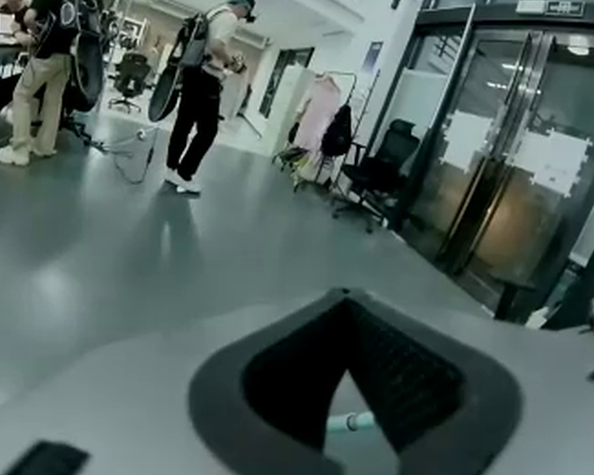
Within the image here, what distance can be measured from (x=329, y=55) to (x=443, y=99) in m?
2.406

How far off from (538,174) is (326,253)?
6.457 feet

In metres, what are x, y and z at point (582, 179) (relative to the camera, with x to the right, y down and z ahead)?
(2.241, -0.297, 1.469)

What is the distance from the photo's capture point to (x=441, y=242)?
2.657 m

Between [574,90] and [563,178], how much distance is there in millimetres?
809

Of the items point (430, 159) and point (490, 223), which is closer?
point (490, 223)

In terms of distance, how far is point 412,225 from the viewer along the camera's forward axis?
2.985 metres

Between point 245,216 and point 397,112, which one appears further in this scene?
point 397,112

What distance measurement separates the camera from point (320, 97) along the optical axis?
3288mm

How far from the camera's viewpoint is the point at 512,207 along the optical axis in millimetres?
2013

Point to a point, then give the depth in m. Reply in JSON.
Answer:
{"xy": [348, 318], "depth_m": 0.103}

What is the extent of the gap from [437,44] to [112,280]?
3946 mm

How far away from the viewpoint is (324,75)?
328.6 centimetres

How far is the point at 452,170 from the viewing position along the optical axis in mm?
2533

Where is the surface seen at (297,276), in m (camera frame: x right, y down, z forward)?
(-0.002, 0.252, 1.829)

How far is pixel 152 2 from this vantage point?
375.0cm

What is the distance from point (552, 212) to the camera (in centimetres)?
170.9

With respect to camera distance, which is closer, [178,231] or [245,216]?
[178,231]
